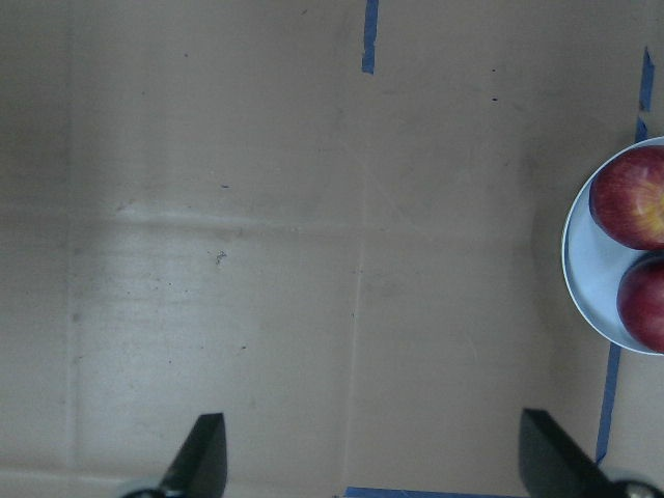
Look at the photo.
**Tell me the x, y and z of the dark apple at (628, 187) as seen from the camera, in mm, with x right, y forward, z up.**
[209, 341, 45]

